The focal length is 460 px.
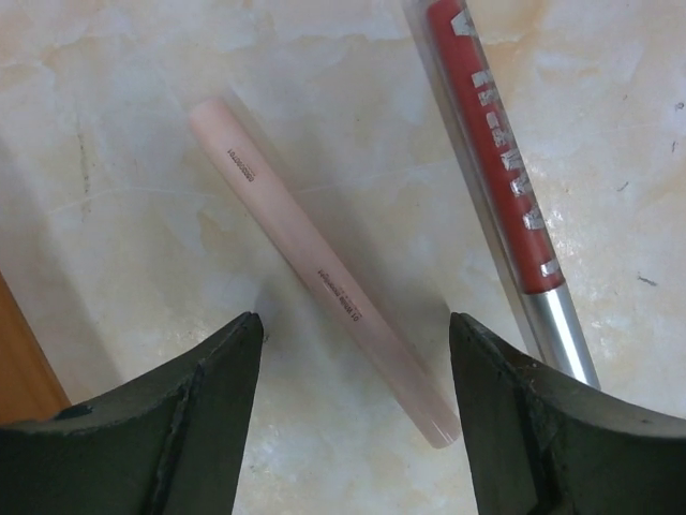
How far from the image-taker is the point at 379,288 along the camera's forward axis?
0.502 feet

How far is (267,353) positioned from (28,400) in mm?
75

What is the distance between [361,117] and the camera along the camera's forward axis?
14.4 cm

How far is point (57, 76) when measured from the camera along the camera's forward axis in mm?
144

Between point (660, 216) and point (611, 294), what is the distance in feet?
0.097

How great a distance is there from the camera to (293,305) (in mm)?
155

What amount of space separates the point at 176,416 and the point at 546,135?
13.0 centimetres

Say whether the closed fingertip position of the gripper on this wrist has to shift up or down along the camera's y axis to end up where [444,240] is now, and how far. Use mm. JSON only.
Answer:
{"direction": "up", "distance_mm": 25}

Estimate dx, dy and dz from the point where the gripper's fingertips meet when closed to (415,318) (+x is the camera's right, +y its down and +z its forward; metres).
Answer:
(0.021, 0.001, 0.005)

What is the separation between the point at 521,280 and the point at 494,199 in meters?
0.027

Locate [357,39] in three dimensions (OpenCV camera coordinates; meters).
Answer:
(0.004, -0.066, 0.140)

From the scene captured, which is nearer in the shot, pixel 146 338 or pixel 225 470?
pixel 225 470

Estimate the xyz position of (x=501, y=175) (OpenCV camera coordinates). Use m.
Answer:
(0.046, -0.024, 0.134)

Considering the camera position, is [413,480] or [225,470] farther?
[413,480]

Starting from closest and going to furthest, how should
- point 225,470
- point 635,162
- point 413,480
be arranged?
1. point 225,470
2. point 635,162
3. point 413,480

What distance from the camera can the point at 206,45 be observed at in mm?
141

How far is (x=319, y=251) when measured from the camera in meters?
0.148

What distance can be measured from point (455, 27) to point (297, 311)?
9.8 cm

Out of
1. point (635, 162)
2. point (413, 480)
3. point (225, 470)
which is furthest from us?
point (413, 480)

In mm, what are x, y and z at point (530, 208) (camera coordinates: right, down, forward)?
(55, -14, 136)

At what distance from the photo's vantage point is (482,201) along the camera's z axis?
0.147m

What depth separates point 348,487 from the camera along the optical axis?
166 millimetres

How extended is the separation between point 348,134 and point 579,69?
74mm

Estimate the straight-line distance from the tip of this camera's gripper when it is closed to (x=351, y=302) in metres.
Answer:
0.005

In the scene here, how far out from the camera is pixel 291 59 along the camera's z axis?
14.1 cm

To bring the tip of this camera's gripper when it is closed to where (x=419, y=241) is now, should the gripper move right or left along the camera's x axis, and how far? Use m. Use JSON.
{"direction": "right", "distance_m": 0.021}
